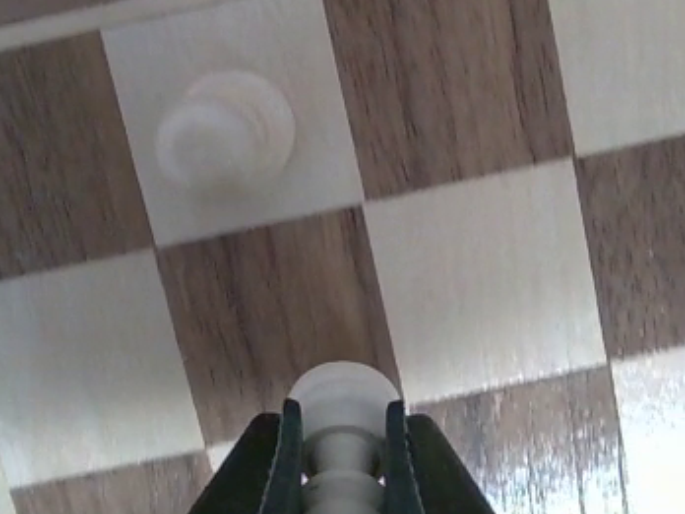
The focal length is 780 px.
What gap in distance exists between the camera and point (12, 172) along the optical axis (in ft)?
0.344

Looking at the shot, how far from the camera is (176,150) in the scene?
0.078 m

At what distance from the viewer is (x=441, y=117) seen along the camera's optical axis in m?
0.104

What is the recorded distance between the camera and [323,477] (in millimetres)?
91

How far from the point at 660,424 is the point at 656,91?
0.048 metres

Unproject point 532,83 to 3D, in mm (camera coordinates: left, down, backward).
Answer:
(-26, -23, -103)

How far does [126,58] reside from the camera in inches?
3.98

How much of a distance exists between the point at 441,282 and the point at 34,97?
0.201ft

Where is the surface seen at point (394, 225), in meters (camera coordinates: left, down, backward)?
(-0.007, -0.004, -0.107)

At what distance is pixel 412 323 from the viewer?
4.37 inches

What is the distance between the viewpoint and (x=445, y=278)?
0.109 metres

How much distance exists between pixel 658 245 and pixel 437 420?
40 mm

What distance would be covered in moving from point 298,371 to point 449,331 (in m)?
0.022

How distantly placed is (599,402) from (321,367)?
4.1 centimetres

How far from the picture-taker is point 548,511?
0.118 meters

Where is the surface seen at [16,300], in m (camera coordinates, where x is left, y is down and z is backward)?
(0.046, 0.006, -0.109)

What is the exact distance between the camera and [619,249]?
0.109m

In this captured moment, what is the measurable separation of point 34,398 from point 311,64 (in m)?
0.062
